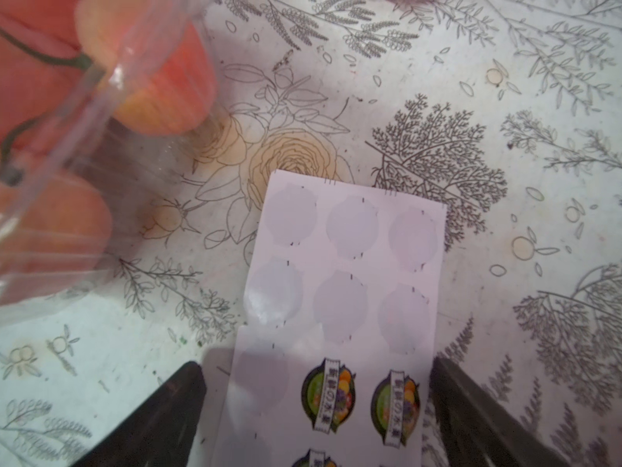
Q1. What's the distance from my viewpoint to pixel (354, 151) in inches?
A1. About 4.4 in.

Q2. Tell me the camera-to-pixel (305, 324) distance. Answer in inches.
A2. Its depth is about 4.0 in.

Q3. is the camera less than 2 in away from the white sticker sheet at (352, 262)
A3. No

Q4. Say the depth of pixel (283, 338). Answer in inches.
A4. Looks like 4.0 in.

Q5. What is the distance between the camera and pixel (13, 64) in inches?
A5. It's about 2.9 in away.

